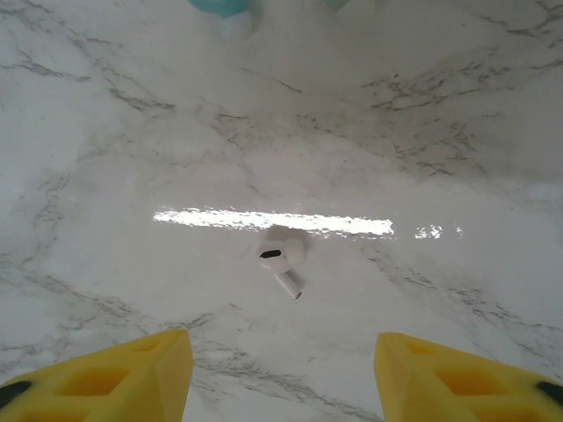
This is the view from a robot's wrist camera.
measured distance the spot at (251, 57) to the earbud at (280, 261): 3.3 inches
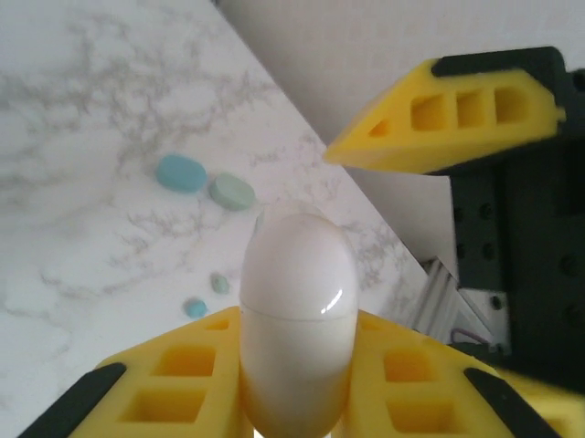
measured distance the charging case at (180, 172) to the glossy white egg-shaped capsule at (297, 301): 16.0 inches
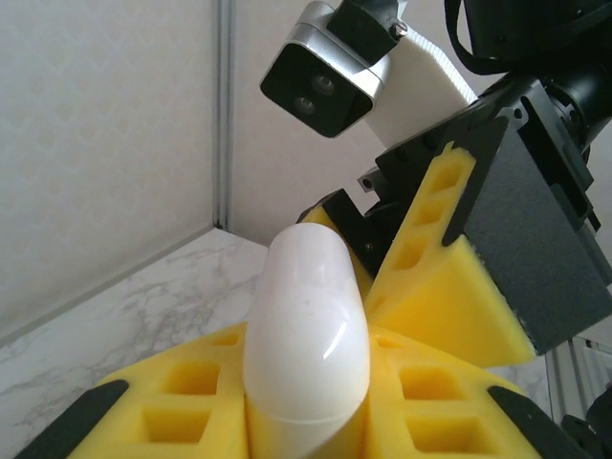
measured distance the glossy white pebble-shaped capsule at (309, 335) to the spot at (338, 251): 0.9 inches
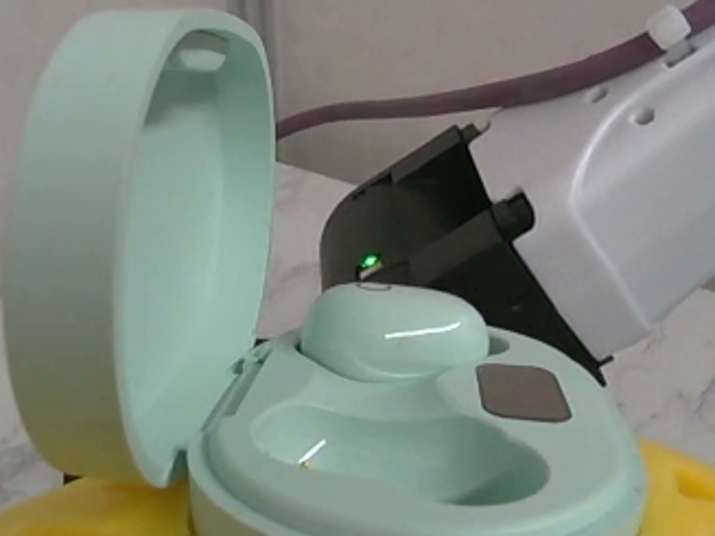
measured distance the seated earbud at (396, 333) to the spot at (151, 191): 1.2 inches
